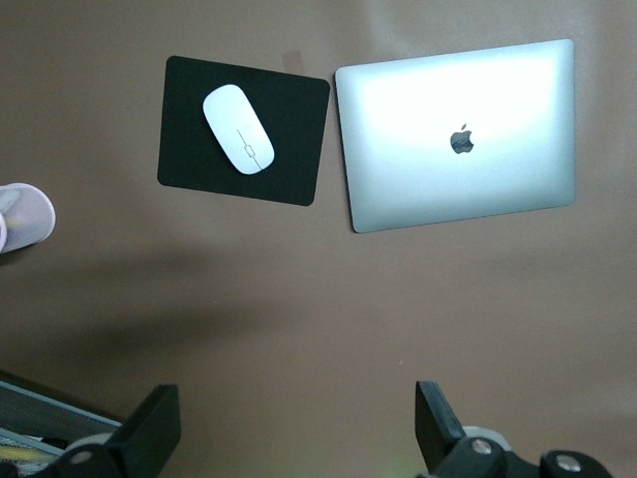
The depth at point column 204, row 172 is 52 cm.
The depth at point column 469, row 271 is 55 cm.
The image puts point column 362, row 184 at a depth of 52 cm.
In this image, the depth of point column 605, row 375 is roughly 59 cm.
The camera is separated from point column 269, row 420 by 60 cm.
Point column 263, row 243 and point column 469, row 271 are 29 cm apart.
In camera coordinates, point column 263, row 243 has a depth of 54 cm.
